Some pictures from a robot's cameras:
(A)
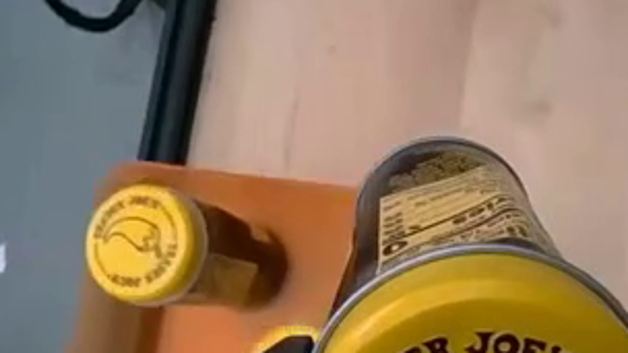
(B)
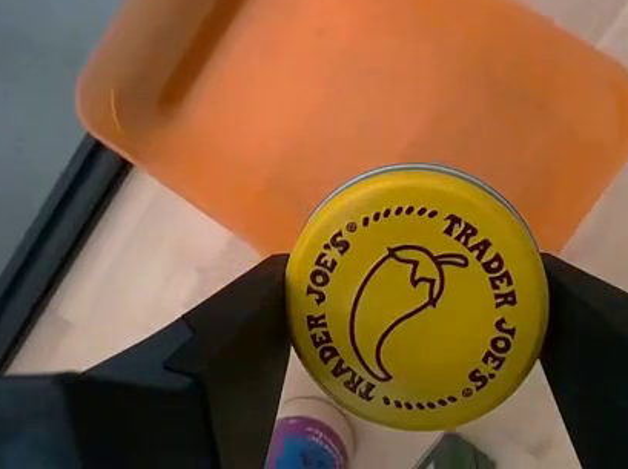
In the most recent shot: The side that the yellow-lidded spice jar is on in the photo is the right.
